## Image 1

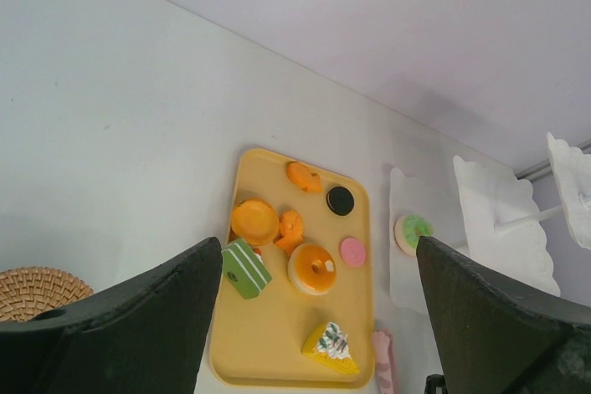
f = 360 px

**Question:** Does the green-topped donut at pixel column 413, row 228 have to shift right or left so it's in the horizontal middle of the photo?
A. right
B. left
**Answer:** B. left

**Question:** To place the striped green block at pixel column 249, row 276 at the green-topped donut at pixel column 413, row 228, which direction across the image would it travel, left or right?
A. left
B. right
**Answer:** B. right

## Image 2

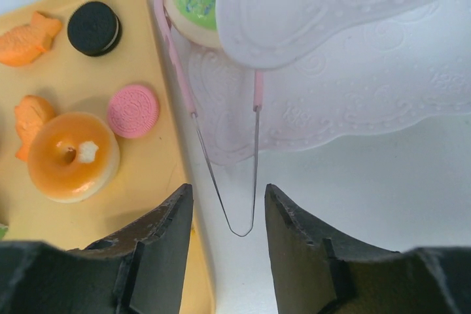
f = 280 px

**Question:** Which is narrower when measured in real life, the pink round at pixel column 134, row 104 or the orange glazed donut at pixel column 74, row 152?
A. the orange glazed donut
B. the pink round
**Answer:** B. the pink round

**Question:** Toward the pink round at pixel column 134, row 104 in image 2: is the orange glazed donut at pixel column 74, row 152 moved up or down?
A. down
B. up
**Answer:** B. up

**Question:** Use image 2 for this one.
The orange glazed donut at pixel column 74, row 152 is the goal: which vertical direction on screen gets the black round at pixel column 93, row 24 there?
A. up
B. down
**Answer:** B. down

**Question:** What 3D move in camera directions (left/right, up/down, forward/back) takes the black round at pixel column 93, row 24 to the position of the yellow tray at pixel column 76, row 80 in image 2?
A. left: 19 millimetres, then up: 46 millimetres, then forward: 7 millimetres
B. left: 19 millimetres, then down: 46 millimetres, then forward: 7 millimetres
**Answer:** B. left: 19 millimetres, then down: 46 millimetres, then forward: 7 millimetres

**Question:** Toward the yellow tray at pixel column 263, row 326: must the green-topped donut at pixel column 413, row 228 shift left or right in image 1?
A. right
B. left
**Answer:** B. left

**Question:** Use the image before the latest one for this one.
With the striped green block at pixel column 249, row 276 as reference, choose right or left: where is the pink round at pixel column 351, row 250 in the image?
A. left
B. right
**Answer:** B. right

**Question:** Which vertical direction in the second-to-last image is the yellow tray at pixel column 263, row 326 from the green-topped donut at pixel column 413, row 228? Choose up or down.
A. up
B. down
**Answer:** B. down

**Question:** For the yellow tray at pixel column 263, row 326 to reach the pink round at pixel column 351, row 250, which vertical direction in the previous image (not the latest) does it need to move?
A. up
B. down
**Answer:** A. up

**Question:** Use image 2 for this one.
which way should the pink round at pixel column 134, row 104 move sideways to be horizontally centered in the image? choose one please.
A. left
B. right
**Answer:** B. right

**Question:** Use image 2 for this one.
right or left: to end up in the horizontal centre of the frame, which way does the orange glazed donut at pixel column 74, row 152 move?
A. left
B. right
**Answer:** B. right

